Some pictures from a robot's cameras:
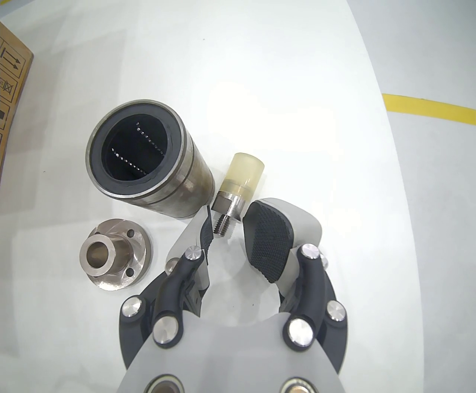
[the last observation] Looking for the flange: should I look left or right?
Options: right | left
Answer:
left
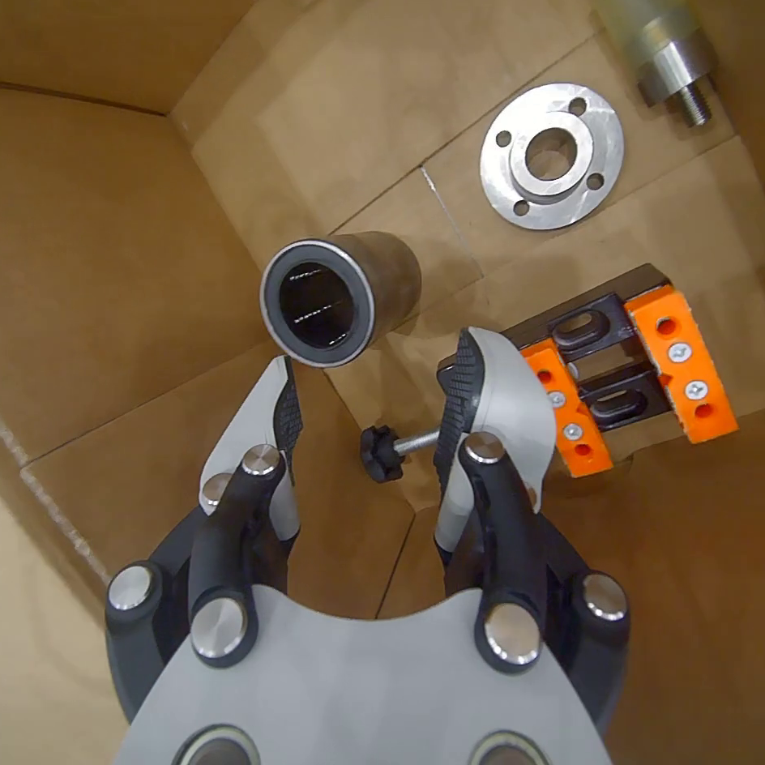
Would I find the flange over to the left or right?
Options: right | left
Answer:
right
